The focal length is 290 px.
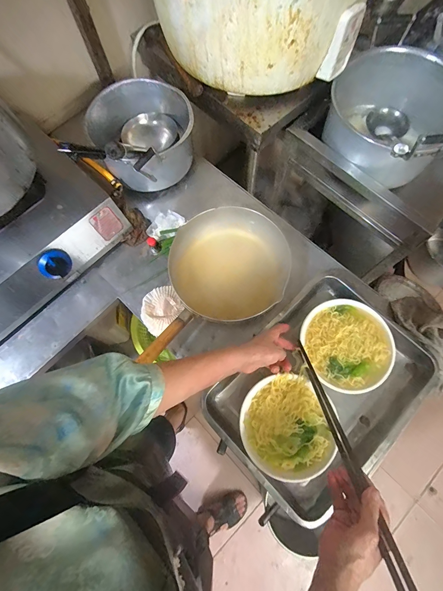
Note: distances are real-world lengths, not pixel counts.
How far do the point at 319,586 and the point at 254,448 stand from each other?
0.607 ft

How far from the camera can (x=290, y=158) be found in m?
0.787

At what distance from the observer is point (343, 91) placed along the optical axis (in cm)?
72.5

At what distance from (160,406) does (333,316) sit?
1.186 feet

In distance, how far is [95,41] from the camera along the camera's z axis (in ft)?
2.296

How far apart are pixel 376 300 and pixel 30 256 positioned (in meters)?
0.708

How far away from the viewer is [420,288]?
1.139m

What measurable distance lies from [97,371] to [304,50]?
677 mm

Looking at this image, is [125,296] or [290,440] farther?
[125,296]

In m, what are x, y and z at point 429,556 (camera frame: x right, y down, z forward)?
(0.781, 0.979, 1.079)

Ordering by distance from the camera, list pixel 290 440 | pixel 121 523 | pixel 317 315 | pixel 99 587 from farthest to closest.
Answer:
pixel 317 315
pixel 290 440
pixel 121 523
pixel 99 587

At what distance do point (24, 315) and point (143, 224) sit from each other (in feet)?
1.053

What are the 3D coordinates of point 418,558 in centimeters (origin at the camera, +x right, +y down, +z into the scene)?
(73.5, 97.8, 107.0)

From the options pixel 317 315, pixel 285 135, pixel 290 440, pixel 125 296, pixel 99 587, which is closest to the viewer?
pixel 99 587

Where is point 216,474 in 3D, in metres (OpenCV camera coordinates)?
(-0.021, 0.699, 1.122)

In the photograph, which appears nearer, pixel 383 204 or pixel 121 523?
pixel 121 523

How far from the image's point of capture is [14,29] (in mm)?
586

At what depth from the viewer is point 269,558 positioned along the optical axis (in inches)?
41.19

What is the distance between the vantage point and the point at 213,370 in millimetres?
423

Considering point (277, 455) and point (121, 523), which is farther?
point (277, 455)

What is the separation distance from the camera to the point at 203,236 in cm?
60.2

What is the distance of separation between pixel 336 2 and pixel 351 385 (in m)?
0.680

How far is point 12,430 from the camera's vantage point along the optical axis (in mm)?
221
